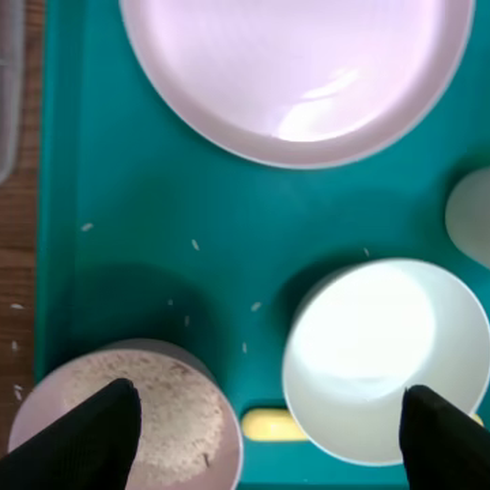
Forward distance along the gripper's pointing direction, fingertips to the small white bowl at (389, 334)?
About 15.5 cm, forward only.
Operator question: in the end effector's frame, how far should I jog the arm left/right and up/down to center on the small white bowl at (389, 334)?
Move 7.5 cm right and 10.0 cm down.
